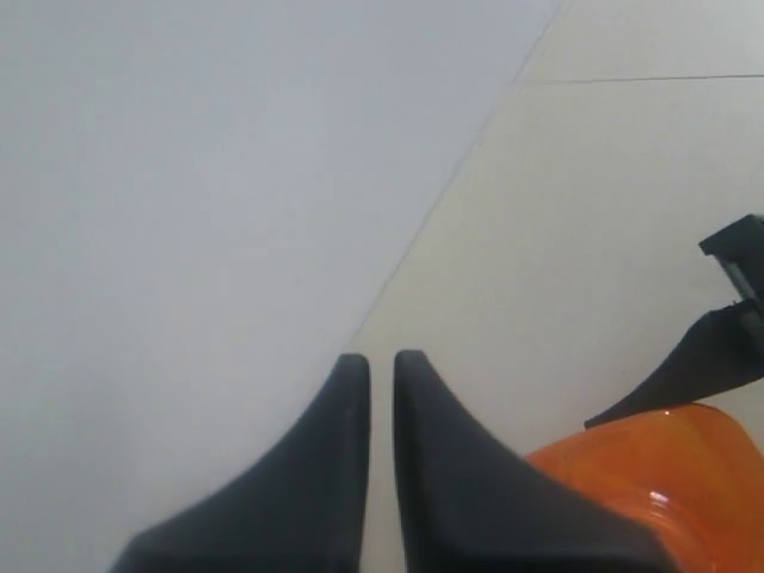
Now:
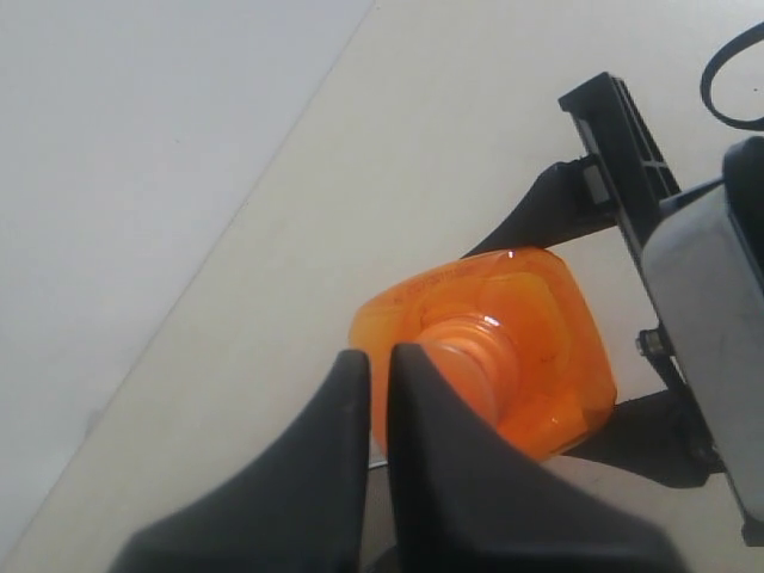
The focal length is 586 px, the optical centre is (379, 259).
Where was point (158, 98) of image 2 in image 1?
[286, 255]
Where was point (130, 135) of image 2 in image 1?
[261, 290]
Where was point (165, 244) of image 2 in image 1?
[287, 390]
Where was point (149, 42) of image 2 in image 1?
[281, 208]
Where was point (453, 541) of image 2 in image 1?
on the gripper
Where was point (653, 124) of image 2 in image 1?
out of view
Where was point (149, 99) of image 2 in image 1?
[279, 257]
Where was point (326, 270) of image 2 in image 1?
hidden
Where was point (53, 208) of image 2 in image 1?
[192, 361]
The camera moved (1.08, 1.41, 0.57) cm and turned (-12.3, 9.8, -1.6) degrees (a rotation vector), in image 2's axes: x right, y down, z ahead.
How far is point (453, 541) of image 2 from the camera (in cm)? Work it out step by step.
Same point in image 1: it moves with the camera, so can't triangulate
Estimated depth ~ 5.3 cm
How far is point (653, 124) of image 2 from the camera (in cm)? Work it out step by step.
Same point in image 1: out of view, so can't triangulate
Estimated depth ~ 45.7 cm
